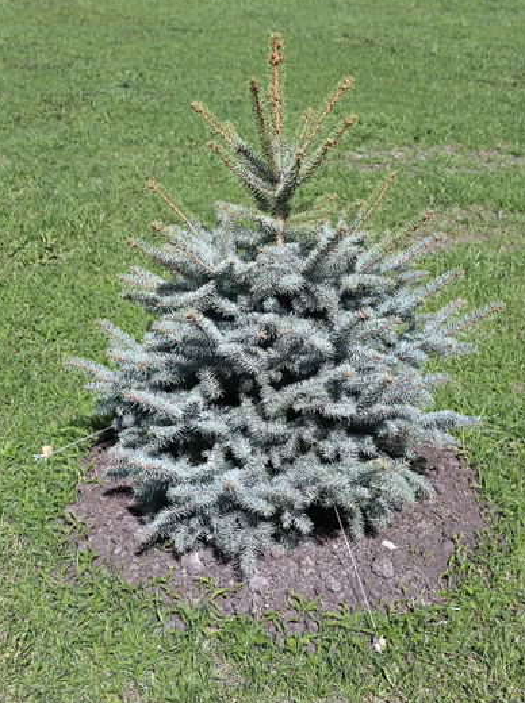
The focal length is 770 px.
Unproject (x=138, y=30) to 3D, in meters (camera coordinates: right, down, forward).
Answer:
(-2.11, -5.49, 13.29)

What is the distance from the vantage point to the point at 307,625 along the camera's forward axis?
2895 mm

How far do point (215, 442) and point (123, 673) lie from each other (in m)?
0.89

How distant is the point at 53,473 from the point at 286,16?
12.8m

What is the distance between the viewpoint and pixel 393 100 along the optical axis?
9549 millimetres

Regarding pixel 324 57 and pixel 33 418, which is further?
pixel 324 57

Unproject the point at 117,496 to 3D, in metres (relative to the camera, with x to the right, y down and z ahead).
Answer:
(-0.65, 0.65, 3.45)

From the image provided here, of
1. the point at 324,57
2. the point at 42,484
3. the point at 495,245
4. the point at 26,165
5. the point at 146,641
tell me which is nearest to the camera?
the point at 146,641

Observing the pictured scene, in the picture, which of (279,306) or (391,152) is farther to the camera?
(391,152)

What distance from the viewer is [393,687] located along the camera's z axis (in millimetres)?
2708

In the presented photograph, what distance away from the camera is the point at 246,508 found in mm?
2939

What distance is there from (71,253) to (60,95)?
4658 millimetres

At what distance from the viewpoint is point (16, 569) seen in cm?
320

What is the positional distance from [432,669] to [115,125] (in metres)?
7.39

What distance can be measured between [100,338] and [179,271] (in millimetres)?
1950

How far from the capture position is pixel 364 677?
108 inches

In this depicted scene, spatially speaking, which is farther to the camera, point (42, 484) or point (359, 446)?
point (42, 484)

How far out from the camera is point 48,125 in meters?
8.71

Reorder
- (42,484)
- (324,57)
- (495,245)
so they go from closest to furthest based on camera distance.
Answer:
(42,484) → (495,245) → (324,57)

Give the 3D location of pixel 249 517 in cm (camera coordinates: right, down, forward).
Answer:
(-5, 64, 298)

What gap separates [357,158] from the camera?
311 inches

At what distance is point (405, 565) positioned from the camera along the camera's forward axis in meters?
3.11

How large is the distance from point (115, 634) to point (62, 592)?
31 centimetres
